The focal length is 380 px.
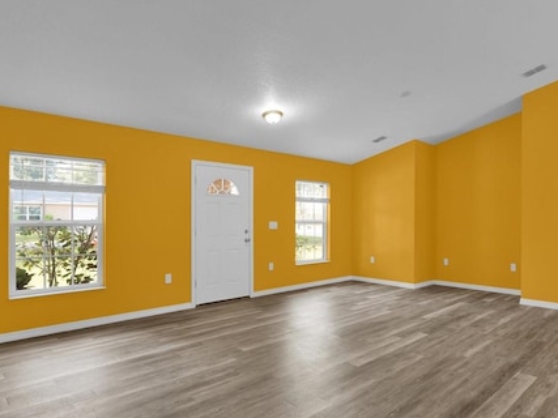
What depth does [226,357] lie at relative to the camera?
3447 millimetres

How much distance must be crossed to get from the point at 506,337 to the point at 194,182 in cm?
436

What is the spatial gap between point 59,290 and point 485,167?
6.43 metres

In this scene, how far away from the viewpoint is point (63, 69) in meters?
3.67

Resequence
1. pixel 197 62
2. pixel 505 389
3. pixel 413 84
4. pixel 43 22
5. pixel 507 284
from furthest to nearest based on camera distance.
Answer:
pixel 507 284
pixel 413 84
pixel 197 62
pixel 43 22
pixel 505 389

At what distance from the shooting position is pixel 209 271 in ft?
18.8

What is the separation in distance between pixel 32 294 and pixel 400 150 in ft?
18.8

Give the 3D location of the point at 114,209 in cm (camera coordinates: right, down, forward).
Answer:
(-194, 1, 489)

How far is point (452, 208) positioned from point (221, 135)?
14.1ft

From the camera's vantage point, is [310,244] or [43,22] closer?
[43,22]

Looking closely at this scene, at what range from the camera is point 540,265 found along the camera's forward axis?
16.0 feet

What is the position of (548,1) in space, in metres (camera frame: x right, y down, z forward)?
(2.38, -1.83, 3.10)

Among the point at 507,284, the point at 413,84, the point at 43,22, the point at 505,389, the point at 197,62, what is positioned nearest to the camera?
the point at 505,389

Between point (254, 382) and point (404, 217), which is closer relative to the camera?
point (254, 382)

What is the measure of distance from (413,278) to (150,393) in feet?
16.0

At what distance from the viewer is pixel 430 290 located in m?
6.26

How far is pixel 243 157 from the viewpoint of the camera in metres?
6.14

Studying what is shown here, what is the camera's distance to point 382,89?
4.51 m

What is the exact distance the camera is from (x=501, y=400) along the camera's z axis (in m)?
2.34

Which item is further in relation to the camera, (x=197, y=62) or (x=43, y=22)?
(x=197, y=62)

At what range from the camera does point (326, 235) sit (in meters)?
7.42

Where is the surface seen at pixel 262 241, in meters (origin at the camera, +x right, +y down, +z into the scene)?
(-0.24, 0.53, 6.33)

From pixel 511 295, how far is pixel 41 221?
6.51 m
